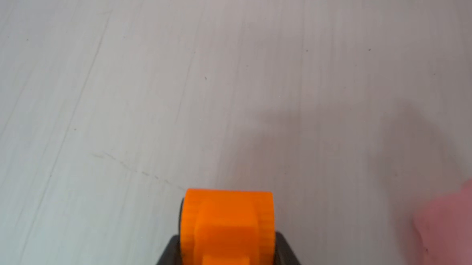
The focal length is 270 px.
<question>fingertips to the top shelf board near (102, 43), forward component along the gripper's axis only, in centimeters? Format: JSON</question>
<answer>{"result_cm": 9.2}</answer>
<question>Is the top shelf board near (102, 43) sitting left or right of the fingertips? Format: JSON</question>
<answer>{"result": "left"}</answer>
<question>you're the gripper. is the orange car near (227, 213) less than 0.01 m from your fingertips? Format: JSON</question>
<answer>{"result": false}</answer>
